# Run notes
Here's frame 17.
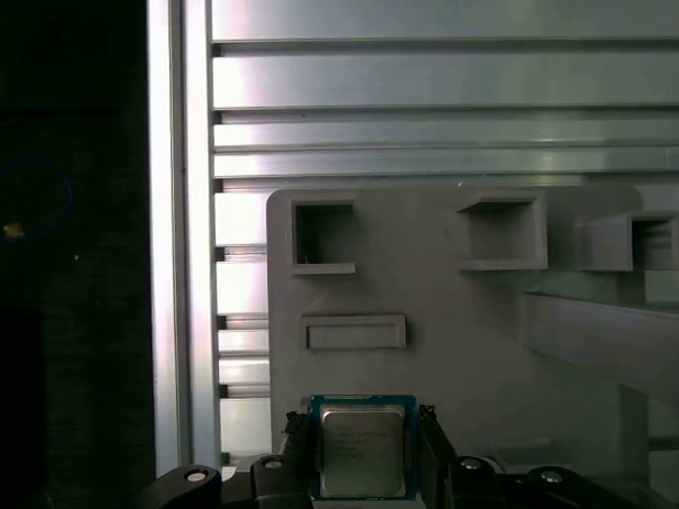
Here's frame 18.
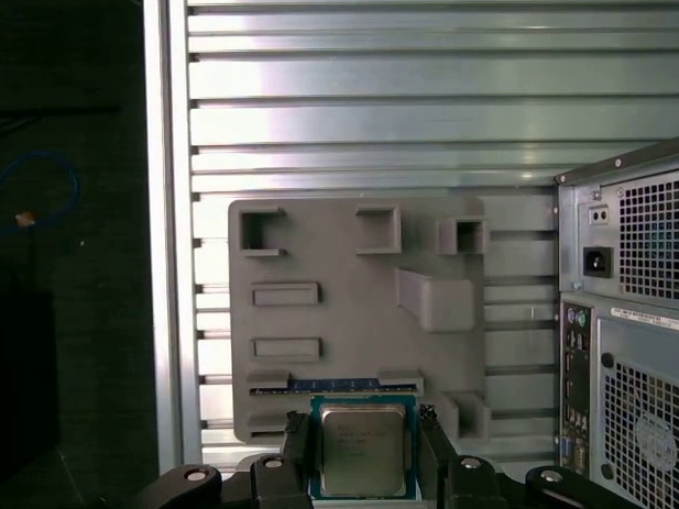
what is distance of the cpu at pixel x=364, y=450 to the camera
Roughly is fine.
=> Roughly 0.15 metres
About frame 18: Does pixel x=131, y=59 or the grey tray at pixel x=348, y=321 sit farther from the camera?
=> Pixel x=131, y=59
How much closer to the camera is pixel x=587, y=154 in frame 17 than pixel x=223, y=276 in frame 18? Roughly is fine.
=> 0.12 metres
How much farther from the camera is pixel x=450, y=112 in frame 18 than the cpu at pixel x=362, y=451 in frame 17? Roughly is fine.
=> 0.23 metres
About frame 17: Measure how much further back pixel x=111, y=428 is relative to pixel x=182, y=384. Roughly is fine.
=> Roughly 0.81 metres
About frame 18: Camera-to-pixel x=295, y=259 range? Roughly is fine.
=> Roughly 0.37 metres
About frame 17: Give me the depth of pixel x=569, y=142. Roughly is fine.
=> Roughly 0.26 metres
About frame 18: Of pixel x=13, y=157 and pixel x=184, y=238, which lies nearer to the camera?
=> Pixel x=184, y=238
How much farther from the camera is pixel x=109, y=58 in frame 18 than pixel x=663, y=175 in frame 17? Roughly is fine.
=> 0.93 metres
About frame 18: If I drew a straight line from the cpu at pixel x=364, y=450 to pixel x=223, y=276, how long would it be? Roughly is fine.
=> Roughly 0.26 metres
